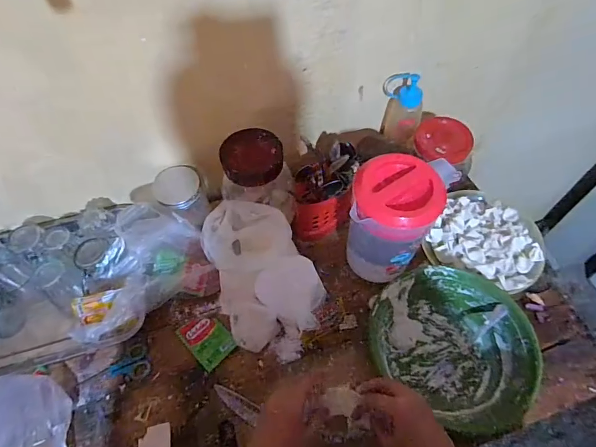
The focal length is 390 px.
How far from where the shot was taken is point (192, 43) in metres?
0.574

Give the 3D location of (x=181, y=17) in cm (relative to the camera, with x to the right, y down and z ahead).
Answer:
(-16.2, -28.7, 53.7)

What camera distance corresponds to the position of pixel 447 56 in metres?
0.723

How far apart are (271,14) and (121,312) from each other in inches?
20.21

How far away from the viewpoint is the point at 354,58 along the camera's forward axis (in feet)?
2.192

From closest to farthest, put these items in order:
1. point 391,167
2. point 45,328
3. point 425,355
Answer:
point 391,167 < point 425,355 < point 45,328

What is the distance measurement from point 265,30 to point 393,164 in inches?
10.94

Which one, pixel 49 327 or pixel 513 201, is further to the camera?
pixel 513 201

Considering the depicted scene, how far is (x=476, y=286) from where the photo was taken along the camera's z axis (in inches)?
24.88

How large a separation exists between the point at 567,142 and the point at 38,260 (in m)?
1.603

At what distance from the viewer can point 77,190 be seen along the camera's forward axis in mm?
737

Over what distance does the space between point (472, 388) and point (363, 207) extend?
34.7cm

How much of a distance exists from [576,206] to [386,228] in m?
1.241

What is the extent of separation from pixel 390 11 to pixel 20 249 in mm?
770

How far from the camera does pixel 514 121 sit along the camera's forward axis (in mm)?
1434

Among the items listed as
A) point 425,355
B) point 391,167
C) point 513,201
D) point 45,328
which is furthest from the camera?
point 513,201

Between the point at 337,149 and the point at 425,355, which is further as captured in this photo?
the point at 337,149

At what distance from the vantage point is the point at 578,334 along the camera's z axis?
25.98 inches

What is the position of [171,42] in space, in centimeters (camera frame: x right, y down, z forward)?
(-18.4, -26.4, 56.2)

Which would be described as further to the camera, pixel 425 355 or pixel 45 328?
pixel 45 328

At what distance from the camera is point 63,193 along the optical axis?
73.1 cm

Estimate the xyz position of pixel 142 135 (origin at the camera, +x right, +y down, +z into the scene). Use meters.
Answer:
(-0.273, -0.154, 0.676)

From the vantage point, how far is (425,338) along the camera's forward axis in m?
0.650
